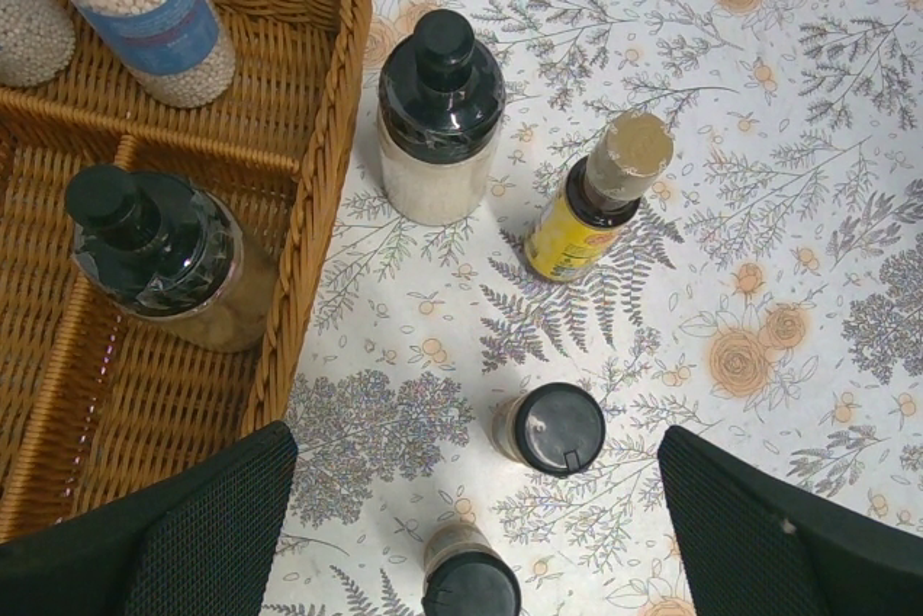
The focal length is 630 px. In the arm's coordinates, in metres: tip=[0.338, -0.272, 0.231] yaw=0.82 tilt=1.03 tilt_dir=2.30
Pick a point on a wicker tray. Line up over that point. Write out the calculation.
Wicker tray: at (47, 406)
Where the gripper would land: (431, 443)
Offset right in the picture ≈ -0.183 m
Offset up in the picture ≈ 0.016 m
Picture right, in the arm's axes = (cos(yaw), sin(yaw)) = (cos(0.82), sin(0.82)) = (0.682, 0.731)
Picture up, in the arm's axes = (-sin(yaw), cos(yaw)) = (-0.731, 0.682)
Move = offset right × picture right + offset up × picture up = -0.183 × (0.682, 0.731) + 0.016 × (-0.731, 0.682) = (-0.137, -0.123) m
New position = tip + move = (0.338, -0.272) + (-0.137, -0.123) = (0.201, -0.395) m
Distance to move = √((-0.137)² + (-0.123)²) = 0.184 m
Lined up already (within 0.02 m)? 0.184 ≥ 0.02, so no
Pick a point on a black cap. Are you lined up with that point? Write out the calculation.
Black cap: at (469, 602)
Where the gripper would land: (431, 443)
Offset right in the picture ≈ 0.011 m
Offset up in the picture ≈ -0.066 m
Picture right, in the arm's axes = (cos(yaw), sin(yaw)) = (cos(0.82), sin(0.82)) = (0.682, 0.731)
Picture up, in the arm's axes = (-sin(yaw), cos(yaw)) = (-0.731, 0.682)
Move = offset right × picture right + offset up × picture up = 0.011 × (0.682, 0.731) + (-0.066) × (-0.731, 0.682) = (0.056, -0.037) m
New position = tip + move = (0.338, -0.272) + (0.056, -0.037) = (0.394, -0.309) m
Distance to move = √(0.056² + (-0.037)²) = 0.067 m
Lined up (within 0.02 m)? 0.067 ≥ 0.02, so no
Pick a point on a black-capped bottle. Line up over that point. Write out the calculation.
Black-capped bottle: at (166, 253)
Where the gripper would land: (431, 443)
Offset right in the picture ≈ -0.111 m
Offset up in the picture ≈ 0.072 m
Picture right, in the arm's axes = (cos(yaw), sin(yaw)) = (cos(0.82), sin(0.82)) = (0.682, 0.731)
Picture up, in the arm's axes = (-sin(yaw), cos(yaw)) = (-0.731, 0.682)
Move = offset right × picture right + offset up × picture up = -0.111 × (0.682, 0.731) + 0.072 × (-0.731, 0.682) = (-0.128, -0.032) m
New position = tip + move = (0.338, -0.272) + (-0.128, -0.032) = (0.210, -0.304) m
Distance to move = √((-0.128)² + (-0.032)²) = 0.132 m
Lined up already (within 0.02 m)? 0.132 ≥ 0.02, so no
